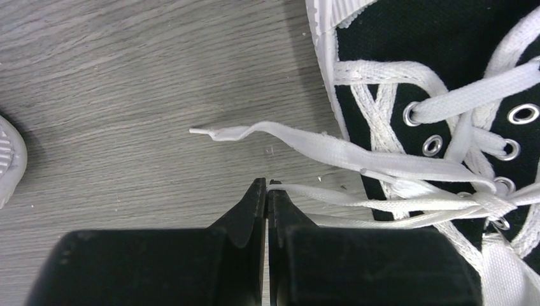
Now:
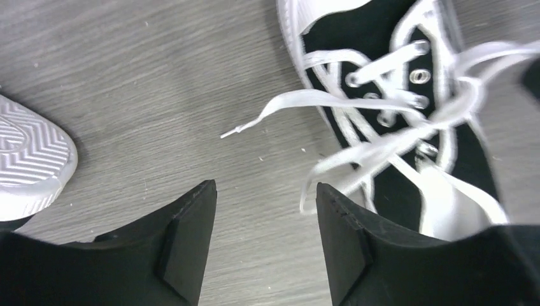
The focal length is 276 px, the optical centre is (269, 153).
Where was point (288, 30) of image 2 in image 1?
[315, 16]
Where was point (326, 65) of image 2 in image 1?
[372, 86]
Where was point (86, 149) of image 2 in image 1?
[42, 146]
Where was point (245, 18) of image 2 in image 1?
out of view
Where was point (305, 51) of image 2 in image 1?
[340, 57]
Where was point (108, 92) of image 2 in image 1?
[62, 78]
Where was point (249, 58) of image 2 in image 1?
[254, 48]
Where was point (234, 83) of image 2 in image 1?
[231, 81]
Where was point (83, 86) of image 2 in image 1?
[28, 66]
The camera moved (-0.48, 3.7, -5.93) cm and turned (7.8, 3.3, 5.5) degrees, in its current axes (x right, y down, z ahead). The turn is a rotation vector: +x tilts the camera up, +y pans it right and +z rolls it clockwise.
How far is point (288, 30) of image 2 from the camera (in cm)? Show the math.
In image 1: (315, 16)
Lens distortion: small
With the camera's turn undone = (315, 16) rotated by (-7.8, -3.3, -5.5) degrees = (286, 58)
Disparity in y = 58 - 30 = 28 px
Pixels from centre = 58 - 153 = -95 px
Depth = (focal length * move down - pixels from centre * move ahead) / disparity = (276 * 3.7 - (-95) * (-5.93)) / 28 = (1021.2 - 563.35) / 28 = 457.85 / 28 = 16.4 cm
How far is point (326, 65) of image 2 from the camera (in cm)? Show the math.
In image 1: (372, 86)
Lens distortion: small
With the camera's turn undone = (372, 86) rotated by (-7.8, -3.3, -5.5) degrees = (347, 117)
Disparity in y = 117 - 65 = 52 px
Pixels from centre = 117 - 153 = -36 px
Depth = (focal length * move down - pixels from centre * move ahead) / disparity = (276 * 3.7 - (-36) * (-5.93)) / 52 = (1021.2 - 213.48) / 52 = 807.72 / 52 = 15.5 cm
